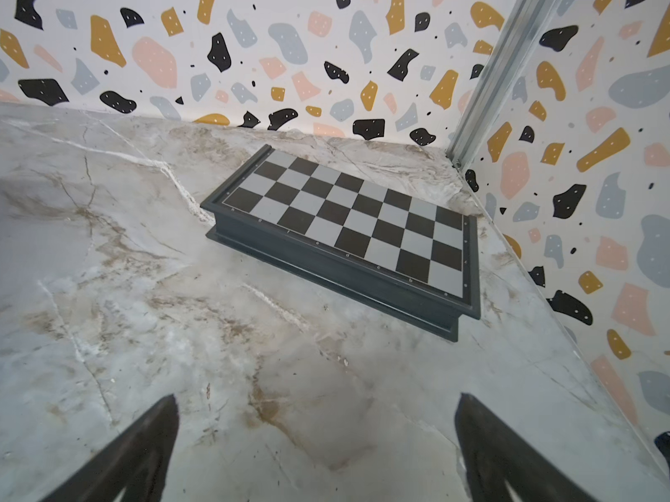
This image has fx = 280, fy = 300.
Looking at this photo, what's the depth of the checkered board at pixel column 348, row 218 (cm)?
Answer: 27 centimetres.
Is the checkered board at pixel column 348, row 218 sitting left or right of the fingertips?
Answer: Right.
